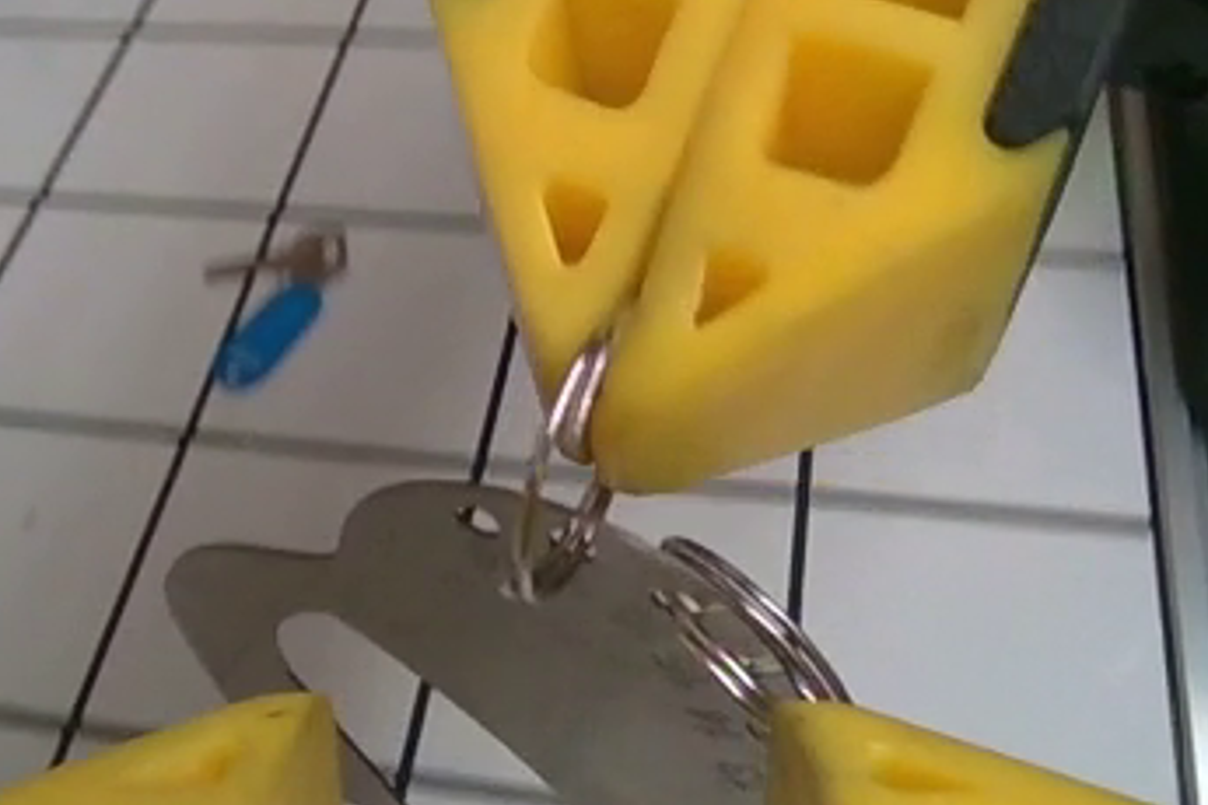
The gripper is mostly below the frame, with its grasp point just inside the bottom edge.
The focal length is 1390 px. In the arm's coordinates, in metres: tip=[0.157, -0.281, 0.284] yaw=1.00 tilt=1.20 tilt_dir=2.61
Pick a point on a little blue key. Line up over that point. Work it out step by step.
Little blue key: pixel (313, 257)
Where the gripper would land: below the image
Gap right in the image: about -0.114 m
Gap up in the image: about 0.303 m
Image right, in the arm's axes = (cos(yaw), sin(yaw)) = (cos(1.00), sin(1.00)) = (0.540, 0.841)
Image up, in the arm's axes = (-sin(yaw), cos(yaw)) = (-0.841, 0.540)
Move = gap right * image right + gap up * image up = -0.114 * (0.540, 0.841) + 0.303 * (-0.841, 0.540) = (-0.316, 0.068) m
Target = tip + move = (0.157, -0.281) + (-0.316, 0.068) = (-0.159, -0.213) m
Distance to move = sqrt((-0.316)^2 + 0.068^2) = 0.323 m
Lined up before the move (within 0.02 m)? 0.323 >= 0.02, so no
